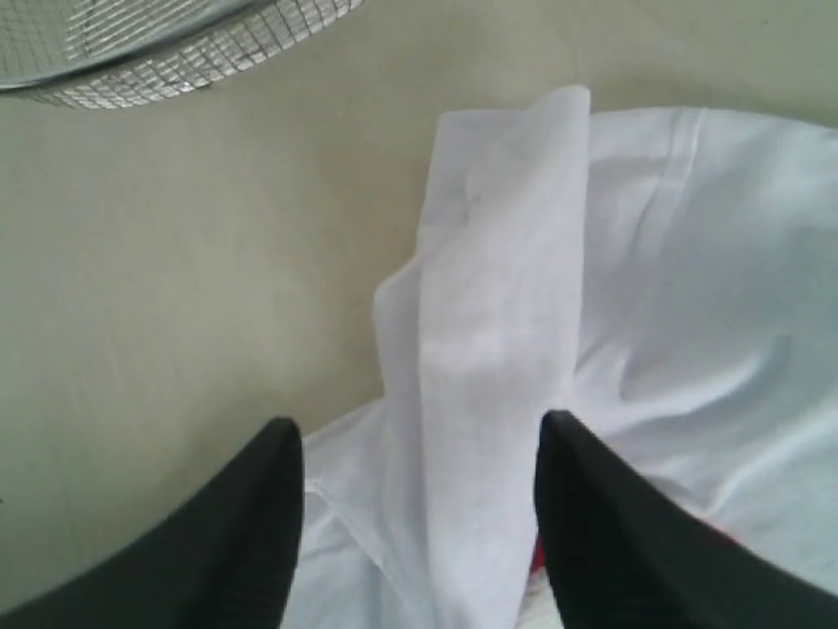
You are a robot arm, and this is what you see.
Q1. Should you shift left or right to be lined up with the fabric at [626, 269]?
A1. right

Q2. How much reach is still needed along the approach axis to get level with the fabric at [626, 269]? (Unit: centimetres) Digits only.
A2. 8.4

